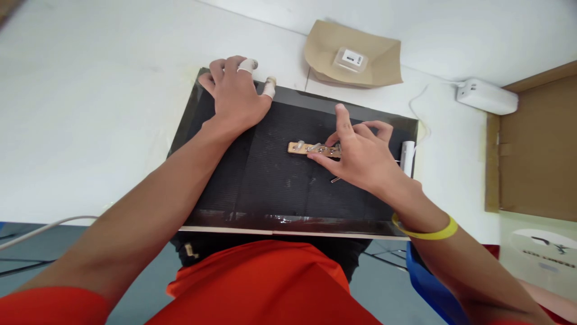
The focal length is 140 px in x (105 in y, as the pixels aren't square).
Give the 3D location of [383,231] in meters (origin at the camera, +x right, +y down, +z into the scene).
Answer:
(0.184, 0.176, 0.268)

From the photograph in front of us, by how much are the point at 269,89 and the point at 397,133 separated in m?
0.282

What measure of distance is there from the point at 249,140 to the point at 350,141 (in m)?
0.152

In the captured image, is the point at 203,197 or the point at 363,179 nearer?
the point at 363,179

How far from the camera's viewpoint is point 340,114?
18.0 centimetres

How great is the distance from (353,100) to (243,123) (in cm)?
23.0

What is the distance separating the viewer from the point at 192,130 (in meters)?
0.216

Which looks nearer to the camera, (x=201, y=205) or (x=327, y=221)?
(x=201, y=205)

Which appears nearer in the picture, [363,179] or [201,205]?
[363,179]

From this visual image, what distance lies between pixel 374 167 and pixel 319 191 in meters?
0.112

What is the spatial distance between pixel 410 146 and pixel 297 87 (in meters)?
0.269

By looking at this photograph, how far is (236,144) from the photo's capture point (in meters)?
0.222

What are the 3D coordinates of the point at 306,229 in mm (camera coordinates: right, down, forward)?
(32, 152, 239)

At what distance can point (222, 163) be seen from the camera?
0.216 m

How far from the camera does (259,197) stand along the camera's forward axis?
0.738 ft

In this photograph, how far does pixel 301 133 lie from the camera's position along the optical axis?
251 mm

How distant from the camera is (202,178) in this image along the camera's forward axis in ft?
0.599

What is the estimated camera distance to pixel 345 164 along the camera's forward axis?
7.39 inches

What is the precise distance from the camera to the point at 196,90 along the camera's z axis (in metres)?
0.225

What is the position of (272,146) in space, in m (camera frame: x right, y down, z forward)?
(-0.026, -0.034, 0.238)

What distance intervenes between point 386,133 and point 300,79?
8.04 inches
